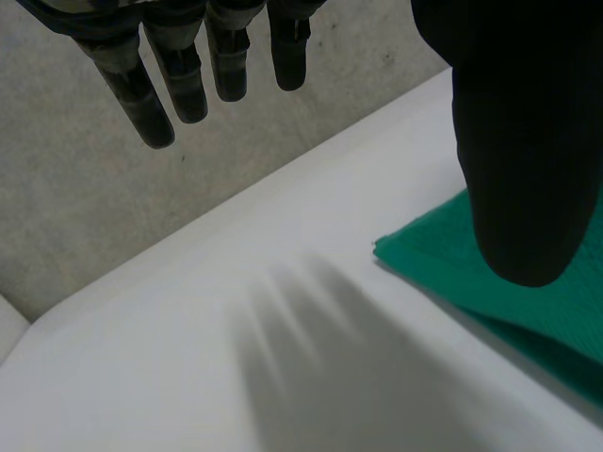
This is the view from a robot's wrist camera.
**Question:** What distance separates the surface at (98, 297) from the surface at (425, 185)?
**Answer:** 49.3cm

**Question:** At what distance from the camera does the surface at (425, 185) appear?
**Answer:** 35.6cm

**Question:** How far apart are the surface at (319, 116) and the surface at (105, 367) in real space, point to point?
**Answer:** 52.1cm

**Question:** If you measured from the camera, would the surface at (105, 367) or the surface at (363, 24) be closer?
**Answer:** the surface at (105, 367)

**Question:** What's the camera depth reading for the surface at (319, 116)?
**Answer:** 68.0cm

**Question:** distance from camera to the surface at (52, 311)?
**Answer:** 59.2cm

